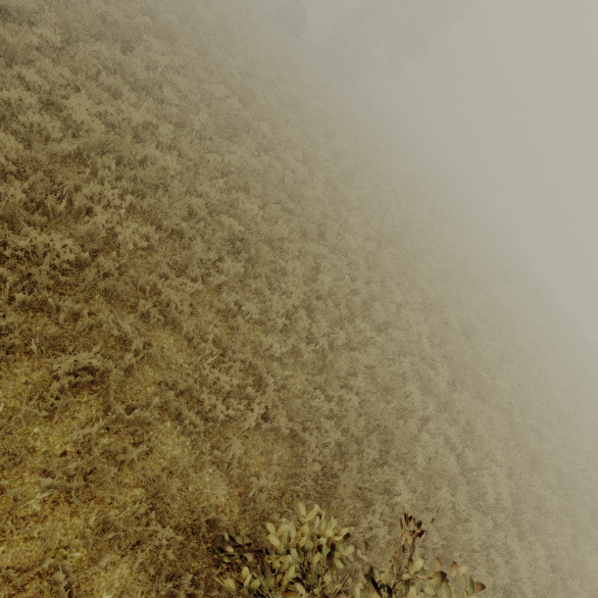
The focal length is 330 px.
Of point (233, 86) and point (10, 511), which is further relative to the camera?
point (233, 86)

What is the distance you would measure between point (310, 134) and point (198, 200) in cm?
1124

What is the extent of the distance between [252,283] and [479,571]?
698 centimetres

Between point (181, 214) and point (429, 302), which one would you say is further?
point (429, 302)

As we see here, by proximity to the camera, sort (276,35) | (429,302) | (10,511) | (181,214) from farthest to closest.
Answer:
(276,35), (429,302), (181,214), (10,511)

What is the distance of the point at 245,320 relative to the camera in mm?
6659

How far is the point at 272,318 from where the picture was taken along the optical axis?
6.90 meters

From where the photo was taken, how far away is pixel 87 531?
3343 millimetres

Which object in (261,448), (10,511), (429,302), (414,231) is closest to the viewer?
(10,511)

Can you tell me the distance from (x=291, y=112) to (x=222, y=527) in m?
16.8

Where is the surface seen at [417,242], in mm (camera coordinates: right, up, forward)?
(5640, 2689, 15608)

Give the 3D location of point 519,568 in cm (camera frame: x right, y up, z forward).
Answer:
(433, -530, 643)

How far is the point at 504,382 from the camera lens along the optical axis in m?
11.4

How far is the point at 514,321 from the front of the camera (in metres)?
18.0

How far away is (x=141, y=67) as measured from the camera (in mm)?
9531

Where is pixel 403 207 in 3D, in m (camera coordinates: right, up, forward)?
(5.80, 5.07, 18.23)

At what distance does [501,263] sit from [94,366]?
2970 cm

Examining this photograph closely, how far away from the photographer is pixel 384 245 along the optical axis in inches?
525

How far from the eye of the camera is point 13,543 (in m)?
3.13

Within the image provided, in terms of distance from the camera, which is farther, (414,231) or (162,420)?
(414,231)

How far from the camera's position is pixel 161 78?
9779 mm

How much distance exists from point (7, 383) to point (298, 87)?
22.3 metres
